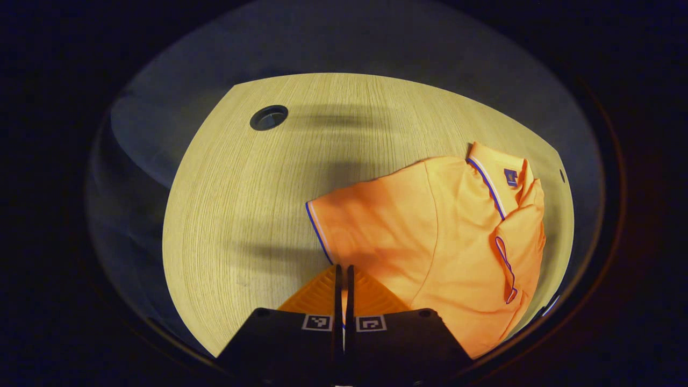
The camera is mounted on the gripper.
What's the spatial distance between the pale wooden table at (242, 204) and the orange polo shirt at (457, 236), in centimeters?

24.2cm

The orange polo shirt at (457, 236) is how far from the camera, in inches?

6.2in

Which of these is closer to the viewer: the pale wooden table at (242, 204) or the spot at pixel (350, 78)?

the pale wooden table at (242, 204)

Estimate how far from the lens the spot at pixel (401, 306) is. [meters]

0.081m

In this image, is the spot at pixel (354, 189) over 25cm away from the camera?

no

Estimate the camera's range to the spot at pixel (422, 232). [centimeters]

15.9cm

